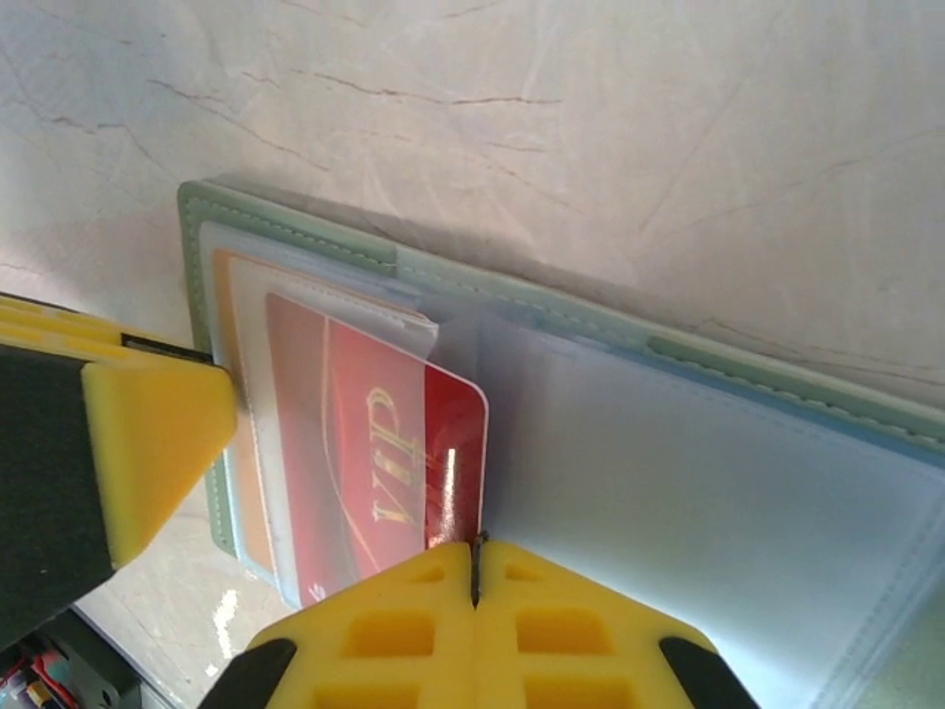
the red card at (x=392, y=443) left or right of hand = left
Cam-frame TCP up/down to face the open card holder at (x=739, y=488) = up
left or right from the jaws to the open card holder at (x=739, y=488) = right
